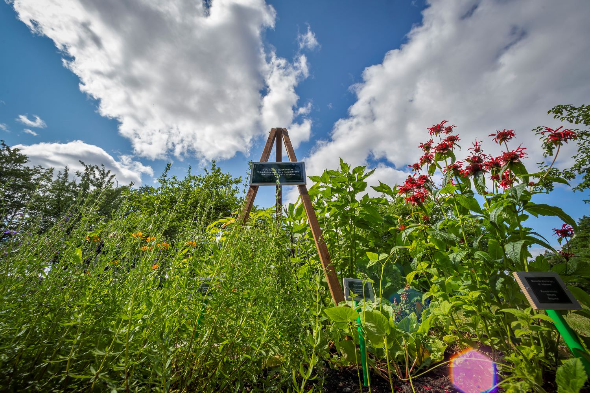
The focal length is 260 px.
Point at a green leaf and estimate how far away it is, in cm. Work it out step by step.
Pixel: (550, 212)
Edge pixels: (526, 204), (577, 224)
Apparent size = sqrt((577 - 526)^2 + (224 - 204)^2) = 55 px
True size: about 10.6 cm
Depth = focal length * true size / apparent size = 260 * 10.6 / 55 = 50.1 cm
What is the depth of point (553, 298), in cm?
42.7
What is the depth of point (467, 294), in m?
0.53
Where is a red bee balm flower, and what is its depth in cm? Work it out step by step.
Pixel: (559, 135)
Edge pixels: (541, 133), (577, 136)
Apparent size = sqrt((577 - 541)^2 + (136 - 133)^2) = 36 px
True size: about 7.8 cm
Depth = focal length * true size / apparent size = 260 * 7.8 / 36 = 56.3 cm
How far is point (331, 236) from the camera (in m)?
0.81
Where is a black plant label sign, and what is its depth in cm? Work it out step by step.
Pixel: (546, 290)
Edge pixels: (512, 273), (581, 307)
Apparent size = sqrt((581 - 512)^2 + (307 - 273)^2) = 77 px
True size: about 13.0 cm
Depth = focal length * true size / apparent size = 260 * 13.0 / 77 = 43.9 cm
